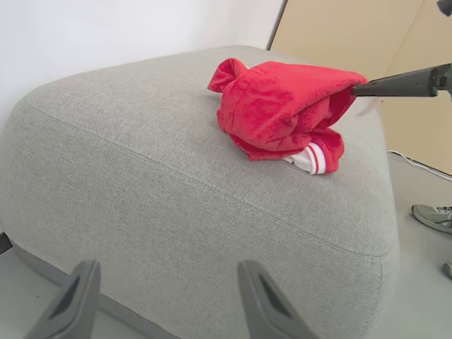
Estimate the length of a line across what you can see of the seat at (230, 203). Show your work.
Real size ≈ 50.3 cm
Opposite edges: (36, 87), (390, 299)
Size in pixels = √((390 − 36)² + (299 − 87)²) = 413 px
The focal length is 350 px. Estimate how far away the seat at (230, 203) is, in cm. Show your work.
Distance = focal length × real size ÷ size in pixels = 350 × 50.3 ÷ 413 = 42.6 cm
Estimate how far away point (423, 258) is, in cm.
98.6
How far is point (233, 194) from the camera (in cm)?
38.2
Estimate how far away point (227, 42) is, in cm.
108.6
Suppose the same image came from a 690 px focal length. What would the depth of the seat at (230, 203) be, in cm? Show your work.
Distance = focal length × real size ÷ size in pixels = 690 × 50.3 ÷ 413 = 84.0 cm
